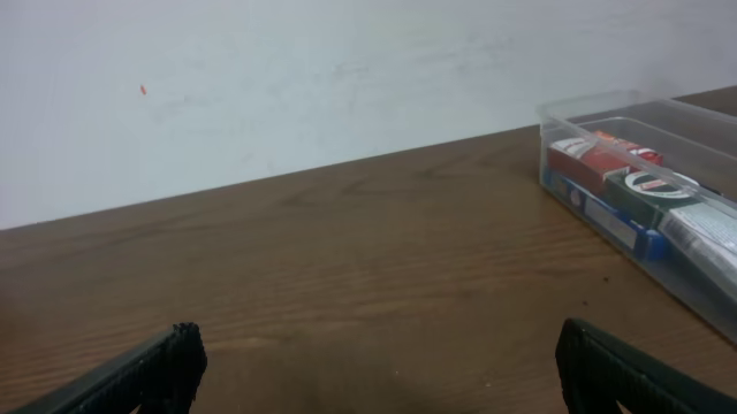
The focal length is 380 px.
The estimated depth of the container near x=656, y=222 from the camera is 0.313 meters.
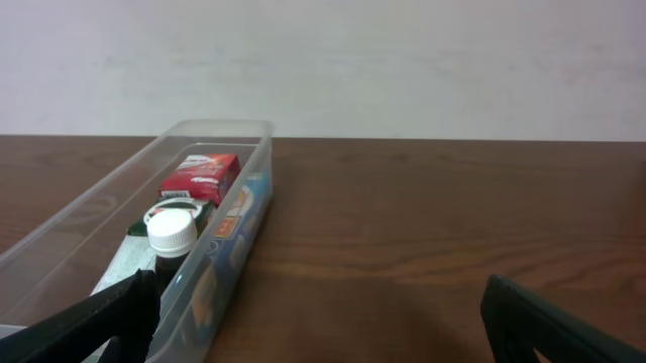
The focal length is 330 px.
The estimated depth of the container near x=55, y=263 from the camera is 0.252 meters.
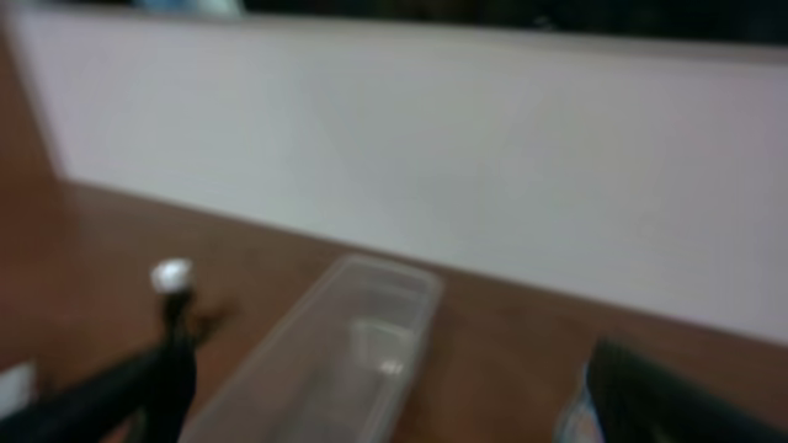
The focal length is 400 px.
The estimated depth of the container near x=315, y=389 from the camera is 0.445 meters.
